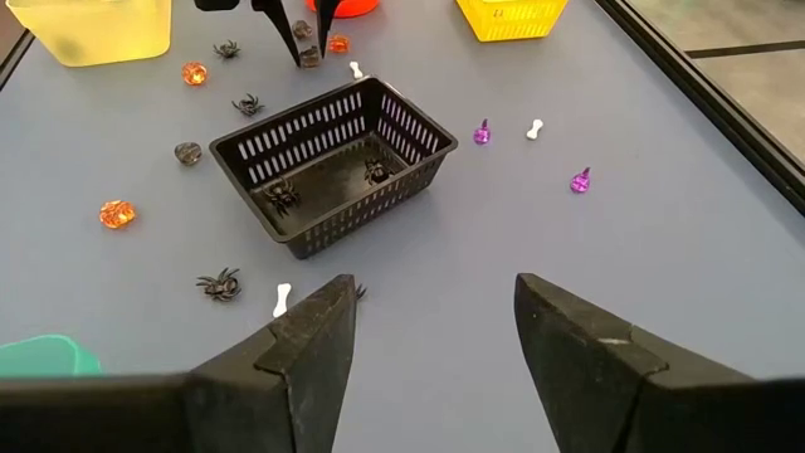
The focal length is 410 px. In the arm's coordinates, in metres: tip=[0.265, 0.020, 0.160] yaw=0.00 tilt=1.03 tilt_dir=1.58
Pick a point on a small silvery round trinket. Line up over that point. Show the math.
Small silvery round trinket: pixel (189, 150)
Spot straight below the gripper: (418, 432)
Error right in the image ≈ -0.196 m
Error up in the image ≈ 0.219 m
Image right, in the arm's axes = (cos(yaw), sin(yaw)) = (cos(0.00), sin(0.00)) = (1.000, 0.000)
Image up, in the arm's axes = (-sin(yaw), cos(yaw)) = (0.000, 1.000)
Move = error right × image right + error up × image up = -0.196 × (1.000, 0.000) + 0.219 × (0.000, 1.000) = (-0.196, 0.219) m
Target = tip + move = (0.265, 0.020) + (-0.196, 0.219) = (0.069, 0.239) m
Distance to move = √((-0.196)² + 0.219²) = 0.294 m
Lined up to begin with (within 0.02 m)? 0.294 ≥ 0.02, so no
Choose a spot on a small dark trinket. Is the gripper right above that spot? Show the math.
Small dark trinket: pixel (222, 288)
Spot straight below the gripper: (418, 432)
Error right in the image ≈ -0.136 m
Error up in the image ≈ 0.089 m
Image right, in the arm's axes = (cos(yaw), sin(yaw)) = (cos(0.00), sin(0.00)) = (1.000, 0.000)
Image up, in the arm's axes = (-sin(yaw), cos(yaw)) = (0.000, 1.000)
Move = error right × image right + error up × image up = -0.136 × (1.000, 0.000) + 0.089 × (0.000, 1.000) = (-0.136, 0.089) m
Target = tip + move = (0.265, 0.020) + (-0.136, 0.089) = (0.129, 0.109) m
Distance to move = √((-0.136)² + 0.089²) = 0.163 m
Lined up (within 0.02 m)? 0.163 ≥ 0.02, so no
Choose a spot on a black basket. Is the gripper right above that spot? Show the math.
Black basket: pixel (356, 127)
Spot straight below the gripper: (418, 432)
Error right in the image ≈ -0.051 m
Error up in the image ≈ 0.247 m
Image right, in the arm's axes = (cos(yaw), sin(yaw)) = (cos(0.00), sin(0.00)) = (1.000, 0.000)
Image up, in the arm's axes = (-sin(yaw), cos(yaw)) = (0.000, 1.000)
Move = error right × image right + error up × image up = -0.051 × (1.000, 0.000) + 0.247 × (0.000, 1.000) = (-0.051, 0.247) m
Target = tip + move = (0.265, 0.020) + (-0.051, 0.247) = (0.214, 0.267) m
Distance to move = √((-0.051)² + 0.247²) = 0.252 m
Lined up (within 0.02 m)? 0.252 ≥ 0.02, so no
